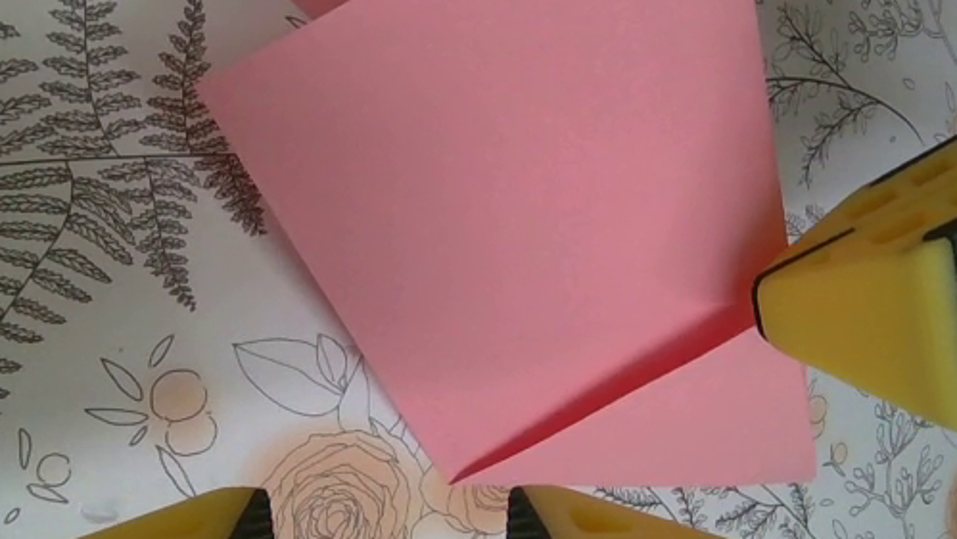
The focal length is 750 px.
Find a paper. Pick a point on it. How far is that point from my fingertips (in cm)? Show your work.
Where the fingertips would meet: at (391, 518), depth ~ 9.4 cm
Paper: at (509, 152), depth ~ 13.5 cm
Forward = object depth - fingertip depth = 13.5 - 9.4 = 4.1 cm
Right of the fingertips ~ 2.2 cm
Down from the fingertips ~ -5.1 cm
Distance = sqrt(forward**2 + right**2 + down**2) = sqrt(4.1**2 + 2.2**2 + (-5.1)**2) = 6.9 cm
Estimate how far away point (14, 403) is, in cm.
12.8
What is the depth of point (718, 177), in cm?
14.7
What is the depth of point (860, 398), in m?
0.238
